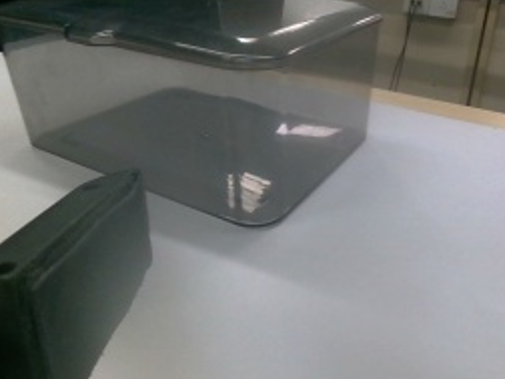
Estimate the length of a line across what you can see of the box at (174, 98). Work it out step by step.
Actual size: about 25.6 cm
Endpoints: (13, 81), (368, 119)
Size in pixels = sqrt((368 - 13)^2 + (119 - 81)^2) = 357 px
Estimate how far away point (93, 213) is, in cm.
7.1
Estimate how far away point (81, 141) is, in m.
0.294
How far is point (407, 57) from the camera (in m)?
1.508
